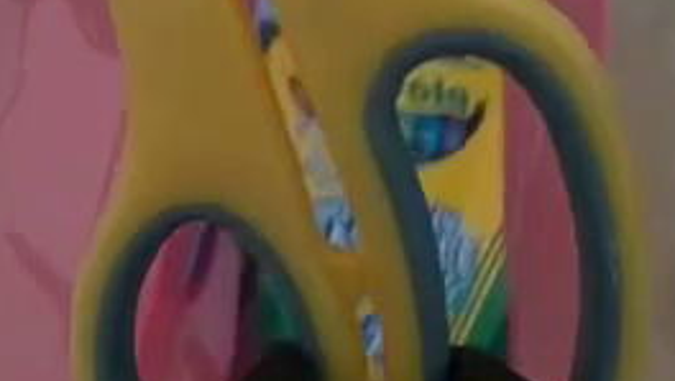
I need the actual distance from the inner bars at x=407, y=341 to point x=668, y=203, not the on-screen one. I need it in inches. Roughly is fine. The distance is about 9 inches.
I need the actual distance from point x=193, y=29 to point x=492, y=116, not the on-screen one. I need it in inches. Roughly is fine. The distance is about 7 inches.
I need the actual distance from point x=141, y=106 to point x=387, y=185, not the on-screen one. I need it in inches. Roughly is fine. The distance is about 1 inch.
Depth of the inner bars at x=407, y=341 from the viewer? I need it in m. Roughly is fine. 0.10 meters.
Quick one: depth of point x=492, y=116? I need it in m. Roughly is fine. Looks like 0.25 meters.
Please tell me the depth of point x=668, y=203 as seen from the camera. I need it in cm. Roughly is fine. About 30 centimeters from the camera.
